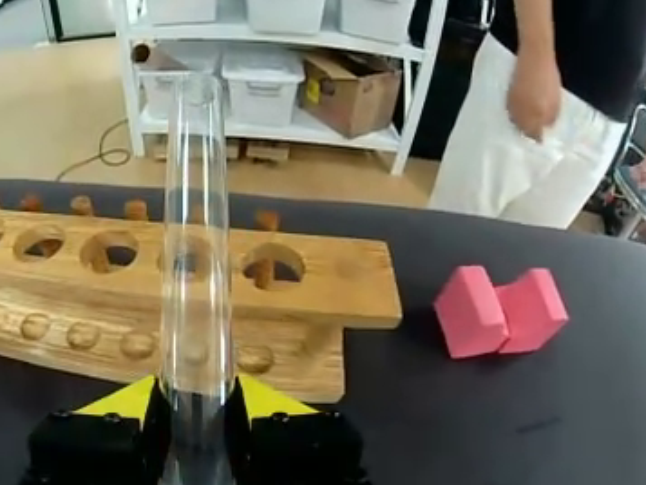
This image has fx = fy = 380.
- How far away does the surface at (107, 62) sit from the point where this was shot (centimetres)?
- 216.4 cm
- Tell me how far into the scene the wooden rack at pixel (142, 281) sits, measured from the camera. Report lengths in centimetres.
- 11.7 cm
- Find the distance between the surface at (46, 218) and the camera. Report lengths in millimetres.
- 125 mm
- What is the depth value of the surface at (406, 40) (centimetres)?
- 125.3 cm
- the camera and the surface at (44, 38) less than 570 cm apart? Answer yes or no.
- yes
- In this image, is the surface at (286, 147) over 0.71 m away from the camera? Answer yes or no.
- yes
